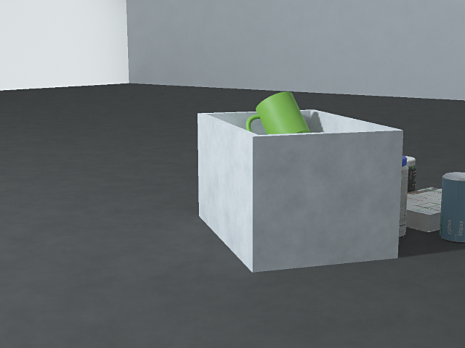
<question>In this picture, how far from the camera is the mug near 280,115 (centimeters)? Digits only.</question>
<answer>133.6</answer>
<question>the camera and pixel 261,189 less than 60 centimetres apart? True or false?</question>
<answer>false</answer>
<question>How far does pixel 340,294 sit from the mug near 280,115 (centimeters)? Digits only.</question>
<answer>46.5</answer>
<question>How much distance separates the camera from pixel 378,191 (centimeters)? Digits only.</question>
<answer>111.5</answer>
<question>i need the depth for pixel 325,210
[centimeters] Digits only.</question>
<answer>109.4</answer>
